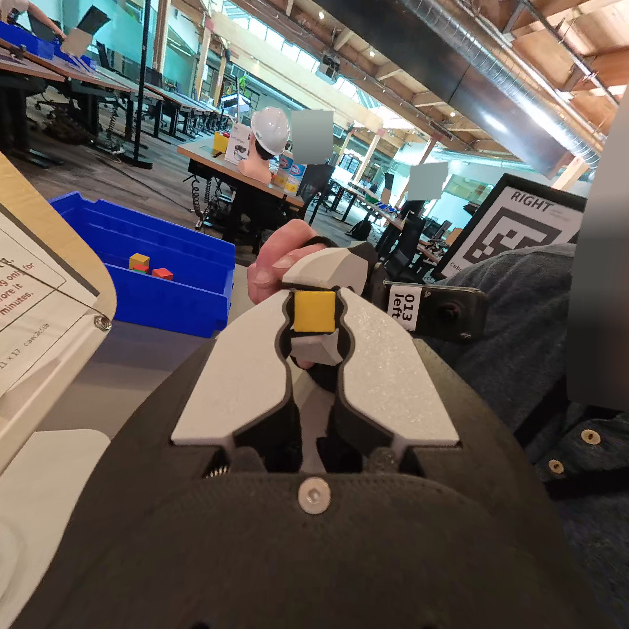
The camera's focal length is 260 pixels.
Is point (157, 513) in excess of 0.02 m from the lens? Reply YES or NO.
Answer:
YES
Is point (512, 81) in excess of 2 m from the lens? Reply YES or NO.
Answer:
YES
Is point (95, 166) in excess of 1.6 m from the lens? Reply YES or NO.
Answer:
YES
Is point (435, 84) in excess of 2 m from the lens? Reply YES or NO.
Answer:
YES
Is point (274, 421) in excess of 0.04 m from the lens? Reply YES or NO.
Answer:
YES
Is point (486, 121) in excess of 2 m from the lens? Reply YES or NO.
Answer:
YES
